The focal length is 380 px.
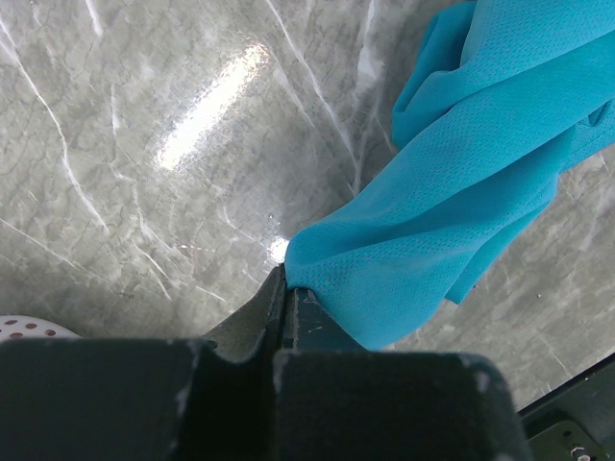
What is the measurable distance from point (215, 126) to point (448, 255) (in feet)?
0.43

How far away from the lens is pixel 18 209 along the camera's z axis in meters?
0.21

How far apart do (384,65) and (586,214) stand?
150mm

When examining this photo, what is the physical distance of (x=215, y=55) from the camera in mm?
182

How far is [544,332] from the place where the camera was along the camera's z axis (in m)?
0.25

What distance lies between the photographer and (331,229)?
0.439 ft

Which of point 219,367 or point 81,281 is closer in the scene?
point 219,367

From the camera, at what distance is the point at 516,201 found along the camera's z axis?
12.9cm

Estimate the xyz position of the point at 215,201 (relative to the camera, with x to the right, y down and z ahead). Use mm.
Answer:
(-51, -18, 212)

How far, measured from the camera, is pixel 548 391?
27.6 cm

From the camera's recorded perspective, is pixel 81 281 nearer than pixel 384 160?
No

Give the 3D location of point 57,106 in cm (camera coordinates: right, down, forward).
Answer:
(-12.7, -6.5, 19.0)

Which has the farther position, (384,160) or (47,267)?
(47,267)

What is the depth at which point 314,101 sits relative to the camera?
19.2cm

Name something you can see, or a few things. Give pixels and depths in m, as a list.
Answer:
- cloth (461, 183): 0.128 m

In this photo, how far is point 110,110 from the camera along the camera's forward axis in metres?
0.19

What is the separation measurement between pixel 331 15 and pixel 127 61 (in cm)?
10.1

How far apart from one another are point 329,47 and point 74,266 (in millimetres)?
193
